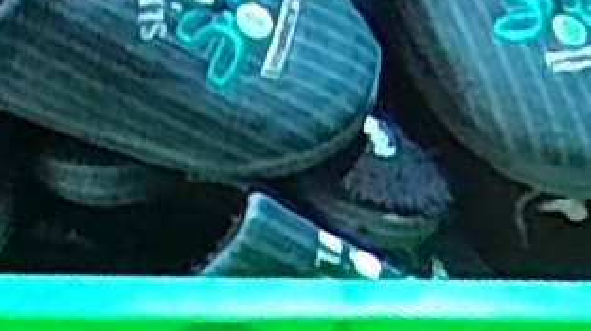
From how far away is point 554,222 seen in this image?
652 mm

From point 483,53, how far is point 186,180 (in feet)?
0.467

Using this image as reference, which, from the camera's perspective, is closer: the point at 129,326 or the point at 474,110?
the point at 129,326

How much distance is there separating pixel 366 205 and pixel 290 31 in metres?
0.082

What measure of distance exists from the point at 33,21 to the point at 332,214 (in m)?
0.155

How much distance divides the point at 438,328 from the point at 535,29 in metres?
0.148

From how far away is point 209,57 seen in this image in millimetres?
513

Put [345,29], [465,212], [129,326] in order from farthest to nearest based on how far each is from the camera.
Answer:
1. [465,212]
2. [345,29]
3. [129,326]

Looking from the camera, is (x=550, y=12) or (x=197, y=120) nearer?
(x=197, y=120)

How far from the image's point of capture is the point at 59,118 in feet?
1.714

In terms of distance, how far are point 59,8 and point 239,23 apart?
7.9cm

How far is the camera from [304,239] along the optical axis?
52.9 cm

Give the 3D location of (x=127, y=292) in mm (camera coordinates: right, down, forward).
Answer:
(-66, 50, 493)

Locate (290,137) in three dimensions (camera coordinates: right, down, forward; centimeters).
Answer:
(-0.2, -1.2, 52.4)

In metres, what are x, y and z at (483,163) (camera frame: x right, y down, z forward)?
(0.086, -0.001, 0.577)

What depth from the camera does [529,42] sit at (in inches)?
22.32

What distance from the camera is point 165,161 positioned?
1.745 ft

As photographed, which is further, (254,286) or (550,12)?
(550,12)

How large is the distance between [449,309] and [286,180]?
0.089m

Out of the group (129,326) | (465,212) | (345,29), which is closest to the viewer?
(129,326)

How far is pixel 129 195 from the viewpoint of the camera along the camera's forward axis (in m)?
0.555

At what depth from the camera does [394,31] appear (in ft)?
1.879

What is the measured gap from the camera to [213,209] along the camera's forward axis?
0.557 m
